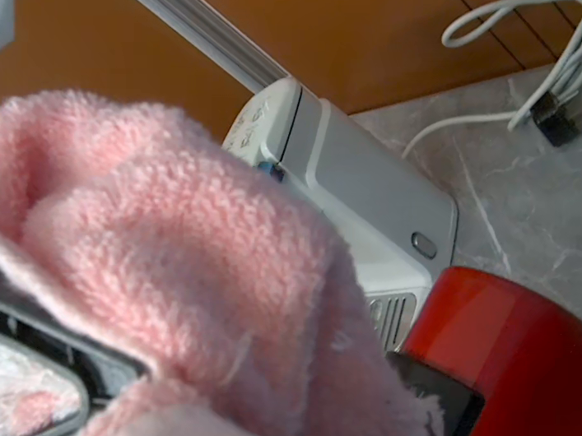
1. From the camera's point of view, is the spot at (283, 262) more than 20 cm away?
no
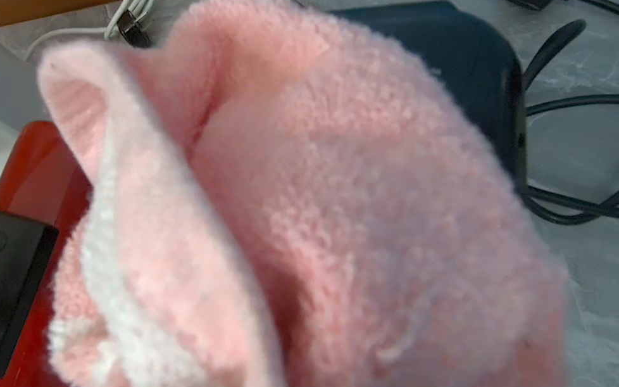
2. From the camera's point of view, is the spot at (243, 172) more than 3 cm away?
yes
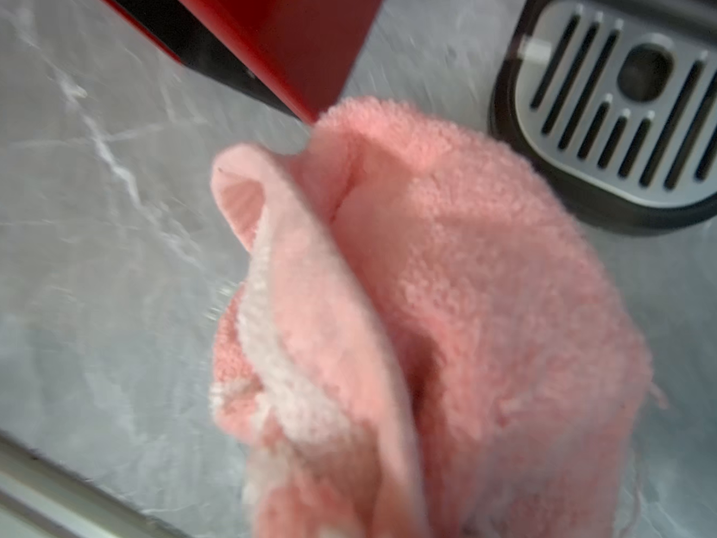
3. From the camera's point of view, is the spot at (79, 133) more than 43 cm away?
no
